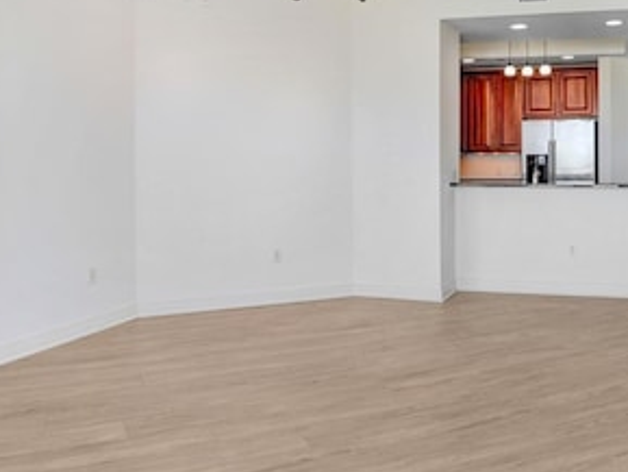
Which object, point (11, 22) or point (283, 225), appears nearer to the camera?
point (11, 22)

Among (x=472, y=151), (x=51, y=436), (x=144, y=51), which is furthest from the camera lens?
(x=472, y=151)

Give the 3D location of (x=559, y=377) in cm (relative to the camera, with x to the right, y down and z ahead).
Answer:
(147, 84, 411)

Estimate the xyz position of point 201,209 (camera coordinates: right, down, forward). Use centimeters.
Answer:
(-92, -24, 616)

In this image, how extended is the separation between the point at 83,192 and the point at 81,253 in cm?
44

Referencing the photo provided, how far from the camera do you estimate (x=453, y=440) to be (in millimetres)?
3330

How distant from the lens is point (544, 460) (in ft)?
10.0

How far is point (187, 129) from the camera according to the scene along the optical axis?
6052 mm

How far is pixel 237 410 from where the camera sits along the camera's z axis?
393cm

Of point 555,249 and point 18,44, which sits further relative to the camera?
point 555,249

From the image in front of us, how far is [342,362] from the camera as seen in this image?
466cm

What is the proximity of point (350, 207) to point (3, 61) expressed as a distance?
3.07m

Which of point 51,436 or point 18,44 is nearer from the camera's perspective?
point 51,436

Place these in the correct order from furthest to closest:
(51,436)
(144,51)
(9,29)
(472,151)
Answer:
1. (472,151)
2. (144,51)
3. (9,29)
4. (51,436)

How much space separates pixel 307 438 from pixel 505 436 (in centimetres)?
94

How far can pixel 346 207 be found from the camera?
21.6ft

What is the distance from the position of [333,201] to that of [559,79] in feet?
11.7

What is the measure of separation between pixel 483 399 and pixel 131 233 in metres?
3.34

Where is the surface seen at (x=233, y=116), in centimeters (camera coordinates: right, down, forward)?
(-67, -104, 614)

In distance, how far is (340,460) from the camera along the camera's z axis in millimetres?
3227

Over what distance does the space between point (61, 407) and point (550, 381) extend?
2684 mm

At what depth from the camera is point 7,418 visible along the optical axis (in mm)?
3992

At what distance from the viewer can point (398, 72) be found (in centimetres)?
627
